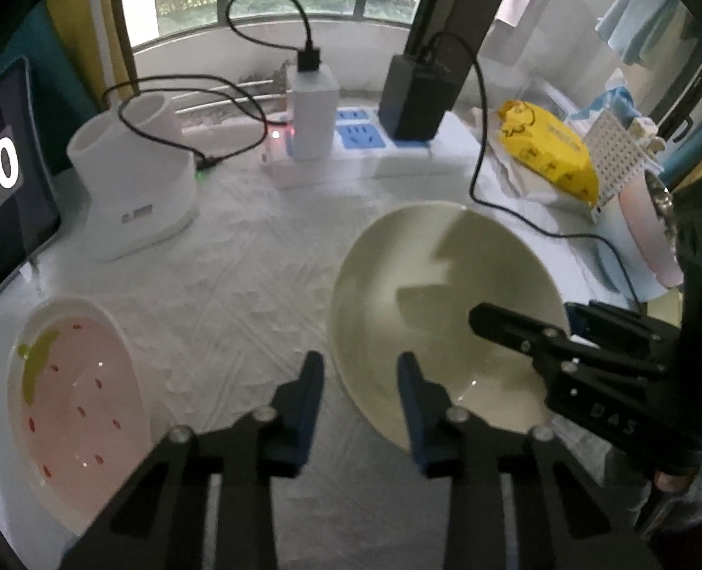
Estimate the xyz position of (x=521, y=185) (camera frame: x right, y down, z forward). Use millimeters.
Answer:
(164, -97, 231)

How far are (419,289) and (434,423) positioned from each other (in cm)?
9.5

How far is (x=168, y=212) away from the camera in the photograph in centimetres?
17.1

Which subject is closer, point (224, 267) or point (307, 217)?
point (224, 267)

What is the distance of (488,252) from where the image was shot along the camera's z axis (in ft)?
0.463

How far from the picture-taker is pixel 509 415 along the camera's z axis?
114mm

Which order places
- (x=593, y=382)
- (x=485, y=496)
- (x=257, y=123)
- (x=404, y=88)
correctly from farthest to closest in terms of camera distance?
(x=257, y=123) > (x=404, y=88) > (x=593, y=382) > (x=485, y=496)

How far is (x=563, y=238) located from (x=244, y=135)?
1.044 feet

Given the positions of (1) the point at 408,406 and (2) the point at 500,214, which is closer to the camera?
(1) the point at 408,406

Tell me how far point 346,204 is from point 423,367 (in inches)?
4.86

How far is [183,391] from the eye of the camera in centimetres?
13.4

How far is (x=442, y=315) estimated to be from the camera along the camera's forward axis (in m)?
0.165

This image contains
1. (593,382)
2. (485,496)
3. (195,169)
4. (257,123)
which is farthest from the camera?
(257,123)

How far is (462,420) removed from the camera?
0.234ft

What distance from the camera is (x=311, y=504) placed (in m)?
0.120

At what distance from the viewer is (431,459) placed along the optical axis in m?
0.063

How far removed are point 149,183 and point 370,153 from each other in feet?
0.546

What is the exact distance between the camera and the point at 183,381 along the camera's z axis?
13.6 cm

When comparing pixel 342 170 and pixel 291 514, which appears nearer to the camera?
pixel 291 514

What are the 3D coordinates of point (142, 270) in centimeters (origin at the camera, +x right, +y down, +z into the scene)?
(-14.1, -1.0, 15.7)

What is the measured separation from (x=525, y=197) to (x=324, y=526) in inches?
12.12

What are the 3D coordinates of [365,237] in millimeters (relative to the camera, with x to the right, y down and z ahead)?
(6, -20, 119)

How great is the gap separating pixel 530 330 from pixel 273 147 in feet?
0.657
